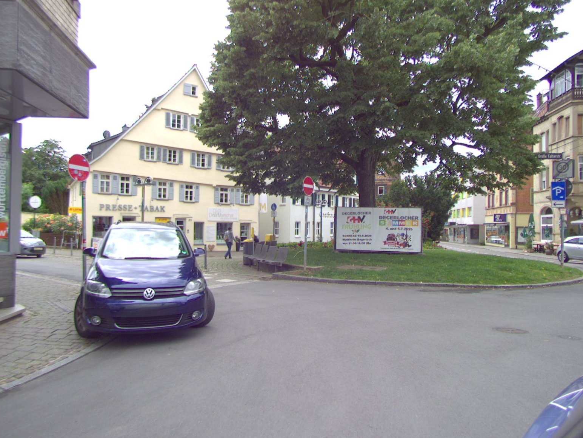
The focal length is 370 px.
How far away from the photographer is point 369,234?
15964 mm

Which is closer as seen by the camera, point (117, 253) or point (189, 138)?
point (117, 253)

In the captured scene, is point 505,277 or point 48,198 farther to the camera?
point 48,198

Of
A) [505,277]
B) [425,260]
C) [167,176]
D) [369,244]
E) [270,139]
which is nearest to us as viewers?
[505,277]

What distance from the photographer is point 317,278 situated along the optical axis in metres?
10.9

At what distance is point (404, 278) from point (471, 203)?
59.4m

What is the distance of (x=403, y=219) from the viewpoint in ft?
51.8

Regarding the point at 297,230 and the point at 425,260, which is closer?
the point at 425,260

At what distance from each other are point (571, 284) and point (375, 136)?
6.53 metres

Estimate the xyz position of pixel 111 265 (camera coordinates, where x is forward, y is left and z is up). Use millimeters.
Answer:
(4910, 2452, -612)

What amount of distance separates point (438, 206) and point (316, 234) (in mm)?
10496

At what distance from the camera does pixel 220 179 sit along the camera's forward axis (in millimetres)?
28530

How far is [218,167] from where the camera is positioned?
1114 inches

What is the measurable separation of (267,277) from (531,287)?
698 centimetres

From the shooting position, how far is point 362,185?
1695cm

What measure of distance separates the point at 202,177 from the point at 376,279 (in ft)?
65.9

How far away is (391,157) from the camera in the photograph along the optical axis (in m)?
23.8

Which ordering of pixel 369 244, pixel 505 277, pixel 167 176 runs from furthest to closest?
pixel 167 176
pixel 369 244
pixel 505 277

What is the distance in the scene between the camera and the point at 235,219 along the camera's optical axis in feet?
96.6

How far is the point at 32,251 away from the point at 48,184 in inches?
978

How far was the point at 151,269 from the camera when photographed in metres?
4.93

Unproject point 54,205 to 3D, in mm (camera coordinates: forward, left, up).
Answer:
(39443, 26237, 1409)

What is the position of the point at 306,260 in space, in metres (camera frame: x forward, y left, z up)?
(13.44, -0.52, -1.44)
